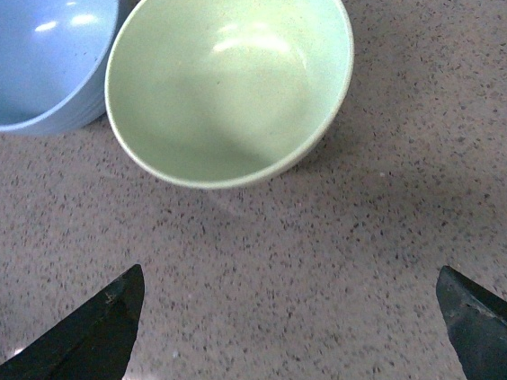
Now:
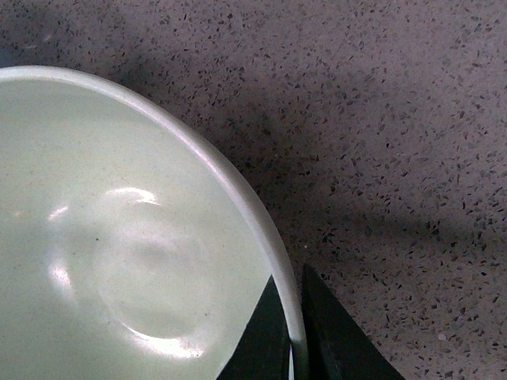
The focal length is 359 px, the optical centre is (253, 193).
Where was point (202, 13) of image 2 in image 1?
out of view
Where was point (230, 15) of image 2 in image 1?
out of view
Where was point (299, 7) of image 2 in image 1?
out of view
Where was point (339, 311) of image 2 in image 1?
on the gripper
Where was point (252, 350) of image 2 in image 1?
on the gripper
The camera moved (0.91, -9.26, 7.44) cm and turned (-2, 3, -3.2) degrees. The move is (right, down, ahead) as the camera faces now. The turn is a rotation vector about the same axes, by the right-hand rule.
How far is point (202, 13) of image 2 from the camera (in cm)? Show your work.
In image 1: out of view, so can't triangulate
Depth ≈ 18.7 cm
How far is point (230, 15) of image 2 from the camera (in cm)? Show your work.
In image 1: out of view, so can't triangulate
Depth ≈ 18.3 cm
